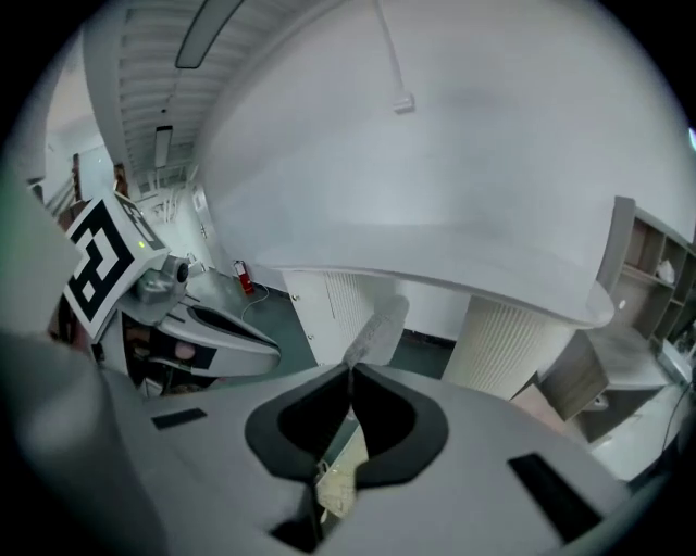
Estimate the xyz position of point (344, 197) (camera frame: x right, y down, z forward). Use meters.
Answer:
(-0.034, -0.511, 0.939)

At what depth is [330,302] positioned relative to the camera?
25.51 inches

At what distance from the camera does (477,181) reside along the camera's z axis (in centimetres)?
55.7

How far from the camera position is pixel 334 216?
1.036 metres

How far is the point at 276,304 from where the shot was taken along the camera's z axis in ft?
5.877

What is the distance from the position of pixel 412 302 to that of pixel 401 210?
0.564m

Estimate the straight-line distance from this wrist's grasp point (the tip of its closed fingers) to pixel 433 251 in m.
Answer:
0.453

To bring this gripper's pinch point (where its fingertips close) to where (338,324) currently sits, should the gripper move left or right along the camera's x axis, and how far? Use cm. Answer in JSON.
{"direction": "left", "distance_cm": 4.1}

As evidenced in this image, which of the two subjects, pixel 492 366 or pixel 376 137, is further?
pixel 376 137

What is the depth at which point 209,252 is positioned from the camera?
117.91 inches

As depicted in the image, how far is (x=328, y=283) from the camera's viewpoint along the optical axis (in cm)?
61.0

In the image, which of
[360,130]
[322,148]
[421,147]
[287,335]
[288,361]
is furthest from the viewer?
[287,335]

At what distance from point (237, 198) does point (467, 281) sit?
217.3 cm

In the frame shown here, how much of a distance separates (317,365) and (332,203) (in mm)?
1086

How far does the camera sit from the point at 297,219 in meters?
1.219

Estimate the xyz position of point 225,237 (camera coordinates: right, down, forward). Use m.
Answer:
(-1.905, -0.668, 2.135)

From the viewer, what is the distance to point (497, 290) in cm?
24.6

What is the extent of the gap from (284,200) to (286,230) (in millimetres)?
259

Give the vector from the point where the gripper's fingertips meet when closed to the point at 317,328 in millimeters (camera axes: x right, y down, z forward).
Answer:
(-143, 167, 624)

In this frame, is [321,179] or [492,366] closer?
[492,366]

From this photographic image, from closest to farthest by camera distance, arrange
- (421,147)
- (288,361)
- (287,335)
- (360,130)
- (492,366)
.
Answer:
1. (492,366)
2. (421,147)
3. (360,130)
4. (288,361)
5. (287,335)

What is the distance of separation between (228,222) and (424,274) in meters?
2.500

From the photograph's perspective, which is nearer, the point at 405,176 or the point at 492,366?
the point at 492,366

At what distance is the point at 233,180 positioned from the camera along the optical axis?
1463 mm

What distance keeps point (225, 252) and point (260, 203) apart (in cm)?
162.7

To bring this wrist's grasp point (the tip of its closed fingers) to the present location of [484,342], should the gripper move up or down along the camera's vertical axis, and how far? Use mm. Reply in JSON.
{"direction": "down", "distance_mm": 119}

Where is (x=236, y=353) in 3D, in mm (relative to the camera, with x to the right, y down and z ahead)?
(-78, 51, 95)
